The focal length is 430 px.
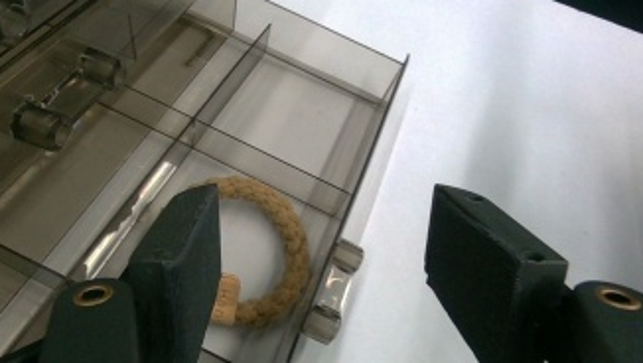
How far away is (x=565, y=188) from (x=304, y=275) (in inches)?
5.61

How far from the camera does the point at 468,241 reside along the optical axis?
8.1 cm

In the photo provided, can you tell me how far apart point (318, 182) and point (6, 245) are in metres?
0.115

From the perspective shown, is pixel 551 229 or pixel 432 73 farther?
pixel 432 73

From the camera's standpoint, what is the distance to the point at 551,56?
282mm

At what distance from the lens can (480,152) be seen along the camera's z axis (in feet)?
0.708

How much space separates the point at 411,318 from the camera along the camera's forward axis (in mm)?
157

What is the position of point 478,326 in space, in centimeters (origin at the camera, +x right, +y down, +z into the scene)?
(2.8, 2.6, 7.8)

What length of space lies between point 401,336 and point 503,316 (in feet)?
0.285

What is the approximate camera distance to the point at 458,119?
22.6 centimetres

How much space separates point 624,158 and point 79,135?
0.269 metres

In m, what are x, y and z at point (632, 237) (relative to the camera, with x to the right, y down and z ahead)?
(0.144, 0.026, 0.209)

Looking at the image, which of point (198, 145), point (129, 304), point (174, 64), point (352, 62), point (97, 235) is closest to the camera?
point (129, 304)

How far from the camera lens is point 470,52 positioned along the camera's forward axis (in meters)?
0.263

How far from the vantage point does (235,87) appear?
0.194 m

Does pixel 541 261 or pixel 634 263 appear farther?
pixel 634 263

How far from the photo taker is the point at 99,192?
0.152 meters

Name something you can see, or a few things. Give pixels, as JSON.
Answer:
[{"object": "smoky clear drawer", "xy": [363, 150]}, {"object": "braided tan ring", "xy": [271, 247]}]
